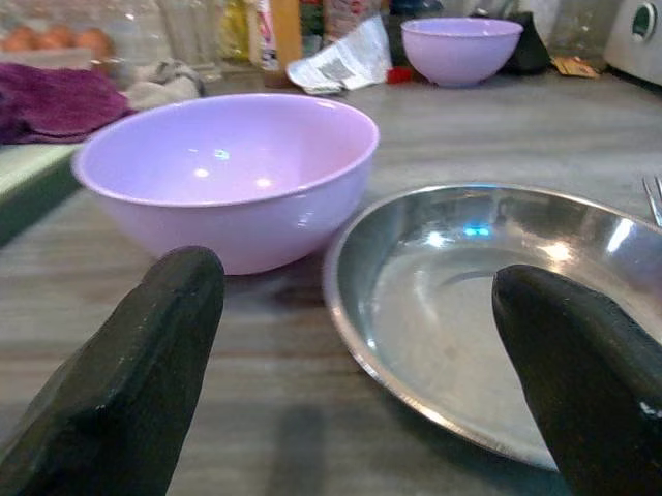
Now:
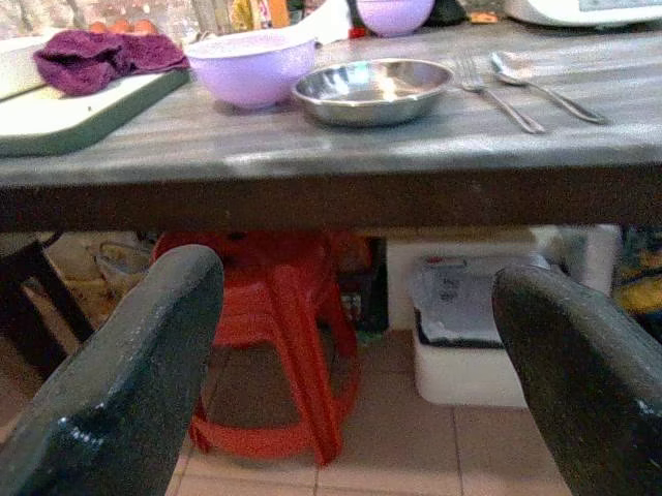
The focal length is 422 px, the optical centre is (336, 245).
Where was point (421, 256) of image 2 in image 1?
hidden
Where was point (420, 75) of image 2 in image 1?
[609, 242]
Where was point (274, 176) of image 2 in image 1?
out of view
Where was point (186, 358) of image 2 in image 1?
on the gripper
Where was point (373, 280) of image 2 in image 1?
hidden
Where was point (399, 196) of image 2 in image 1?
out of view
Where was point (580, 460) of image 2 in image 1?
on the gripper
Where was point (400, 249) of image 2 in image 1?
hidden
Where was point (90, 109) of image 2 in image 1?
out of view
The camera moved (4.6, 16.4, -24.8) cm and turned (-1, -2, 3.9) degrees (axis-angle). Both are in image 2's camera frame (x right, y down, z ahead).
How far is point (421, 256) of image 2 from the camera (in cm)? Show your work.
Match in image 1: hidden, so can't triangulate
Depth ~ 96.5 cm
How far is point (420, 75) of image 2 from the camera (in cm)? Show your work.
Match in image 1: (609, 242)
Lens distortion: small
Corrected for the turn = (609, 242) rotated by (1, 2, -3.9) degrees = (629, 215)
Shift in x = 629 - 420 = 209 px
Pixels from centre = 629 - 336 = 293 px
Depth = (focal length * move right - pixels from centre * move ahead) / shift = (422 * 4.6 - 293 * (-24.8)) / 209 = (1941.2 - (-7266.4)) / 209 = 9207.6 / 209 = 44.1 cm
